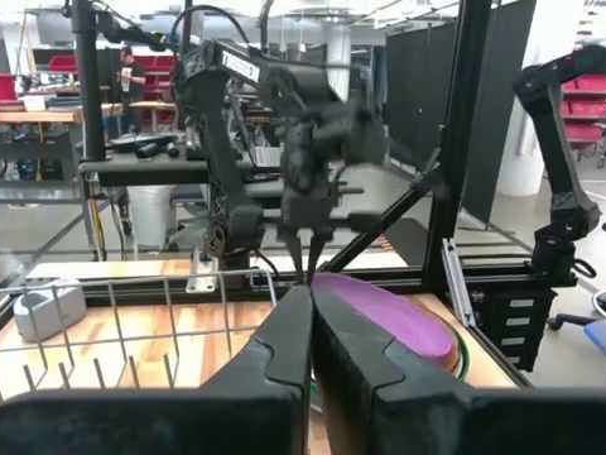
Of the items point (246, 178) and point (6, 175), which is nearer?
point (246, 178)

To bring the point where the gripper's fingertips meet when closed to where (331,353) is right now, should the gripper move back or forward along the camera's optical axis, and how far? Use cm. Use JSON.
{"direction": "back", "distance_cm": 2.8}

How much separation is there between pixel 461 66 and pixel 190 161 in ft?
2.324

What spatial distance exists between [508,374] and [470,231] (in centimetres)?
318.9

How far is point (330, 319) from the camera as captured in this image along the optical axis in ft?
0.278

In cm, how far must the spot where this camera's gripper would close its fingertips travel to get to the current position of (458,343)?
49.6

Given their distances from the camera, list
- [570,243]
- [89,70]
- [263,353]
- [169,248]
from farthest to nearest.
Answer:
[169,248]
[89,70]
[570,243]
[263,353]

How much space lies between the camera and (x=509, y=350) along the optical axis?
82.2cm

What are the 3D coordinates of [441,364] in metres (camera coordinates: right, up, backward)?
(0.164, -0.164, -0.498)

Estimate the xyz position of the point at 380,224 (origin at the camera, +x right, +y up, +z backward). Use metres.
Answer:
(0.127, 0.005, -0.692)

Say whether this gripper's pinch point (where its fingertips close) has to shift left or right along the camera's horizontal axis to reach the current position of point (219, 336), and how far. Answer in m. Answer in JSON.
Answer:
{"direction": "left", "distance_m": 0.128}

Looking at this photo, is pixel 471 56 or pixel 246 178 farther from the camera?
pixel 246 178

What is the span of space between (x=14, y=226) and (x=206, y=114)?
329.6 cm

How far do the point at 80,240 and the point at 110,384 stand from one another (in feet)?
9.262

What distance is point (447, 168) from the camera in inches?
26.71

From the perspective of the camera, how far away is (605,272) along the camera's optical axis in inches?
106.46

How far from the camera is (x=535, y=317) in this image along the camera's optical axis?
801mm

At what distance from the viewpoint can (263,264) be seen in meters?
0.822

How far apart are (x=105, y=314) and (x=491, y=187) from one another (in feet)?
11.511

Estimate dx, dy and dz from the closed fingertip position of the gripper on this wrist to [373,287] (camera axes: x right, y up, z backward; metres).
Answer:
(0.108, -0.076, -0.555)

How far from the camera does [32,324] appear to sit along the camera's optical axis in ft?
1.818

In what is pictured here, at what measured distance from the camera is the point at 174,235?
2828 millimetres

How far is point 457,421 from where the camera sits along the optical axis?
1.57 inches

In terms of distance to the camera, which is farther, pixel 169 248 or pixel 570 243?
pixel 169 248

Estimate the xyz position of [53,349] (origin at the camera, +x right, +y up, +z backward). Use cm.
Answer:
(-35.4, -17.3, -55.0)

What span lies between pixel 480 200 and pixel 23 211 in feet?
13.155

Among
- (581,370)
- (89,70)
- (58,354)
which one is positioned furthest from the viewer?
(581,370)
